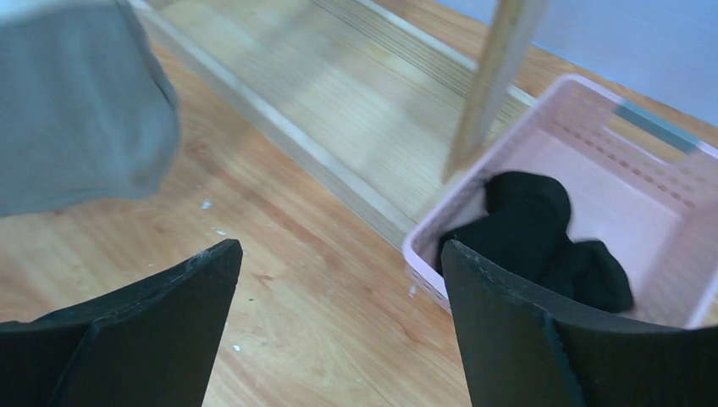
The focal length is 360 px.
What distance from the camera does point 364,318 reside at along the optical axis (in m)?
0.36

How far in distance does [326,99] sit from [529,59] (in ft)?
1.00

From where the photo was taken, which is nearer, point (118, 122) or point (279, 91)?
point (118, 122)

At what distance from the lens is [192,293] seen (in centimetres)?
10.6

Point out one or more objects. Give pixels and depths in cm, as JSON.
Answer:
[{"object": "pink basket", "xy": [643, 144], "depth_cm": 38.8}, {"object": "black briefs", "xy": [542, 233], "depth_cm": 33.2}]

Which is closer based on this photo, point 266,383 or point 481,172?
point 266,383

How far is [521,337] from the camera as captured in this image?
0.260ft

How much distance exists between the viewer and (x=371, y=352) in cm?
34.8

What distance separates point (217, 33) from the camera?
1.800 feet

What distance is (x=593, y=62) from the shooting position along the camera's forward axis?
19.85 inches

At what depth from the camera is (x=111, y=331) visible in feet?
0.23

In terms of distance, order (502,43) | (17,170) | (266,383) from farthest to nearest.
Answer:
(266,383) > (17,170) > (502,43)

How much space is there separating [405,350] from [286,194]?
0.702ft

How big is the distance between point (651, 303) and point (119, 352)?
1.398 feet

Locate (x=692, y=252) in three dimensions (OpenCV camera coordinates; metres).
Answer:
(0.324, 0.049, 0.347)

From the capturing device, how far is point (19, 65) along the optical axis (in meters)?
0.21

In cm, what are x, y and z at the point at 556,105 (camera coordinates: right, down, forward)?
(23.6, -11.3, 42.5)

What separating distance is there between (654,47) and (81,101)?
0.61m
